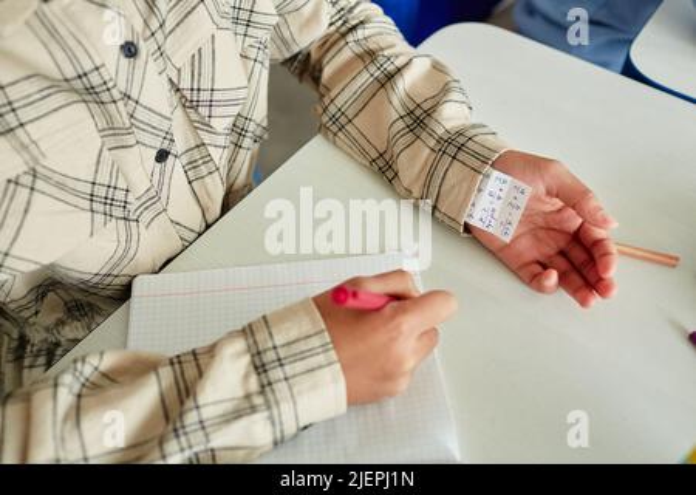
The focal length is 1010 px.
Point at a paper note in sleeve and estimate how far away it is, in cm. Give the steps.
Location: (498, 204)
Opposite edges: (491, 232), (508, 175)
Span in pixels = √((508 − 491)² + (232 − 175)²) = 59 px
Actual span ≈ 4.4 cm
Depth = focal length × actual span ÷ span in pixels = 1010 × 4.4 ÷ 59 = 75.3 cm
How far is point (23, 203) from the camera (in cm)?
67.9
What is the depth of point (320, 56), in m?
0.87
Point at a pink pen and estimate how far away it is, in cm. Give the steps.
Location: (359, 299)
Opposite edges: (331, 294), (393, 300)
Span in pixels = √((393 − 331)² + (300 − 294)²) = 62 px
Actual span ≈ 3.9 cm
Depth = focal length × actual span ÷ span in pixels = 1010 × 3.9 ÷ 62 = 63.5 cm
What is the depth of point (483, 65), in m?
0.89
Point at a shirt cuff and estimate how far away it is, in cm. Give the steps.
Location: (296, 368)
Opposite edges: (283, 308), (307, 426)
Span in pixels = √((307 − 283)² + (426 − 308)²) = 120 px
Actual span ≈ 7.6 cm
Depth = focal length × actual span ÷ span in pixels = 1010 × 7.6 ÷ 120 = 64.0 cm
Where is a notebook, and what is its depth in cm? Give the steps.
Location: (266, 294)
Opposite edges: (143, 276), (458, 452)
Span in pixels = √((458 − 143)² + (452 − 276)²) = 361 px
Actual span ≈ 25.0 cm
Depth = focal length × actual span ÷ span in pixels = 1010 × 25.0 ÷ 361 = 69.9 cm
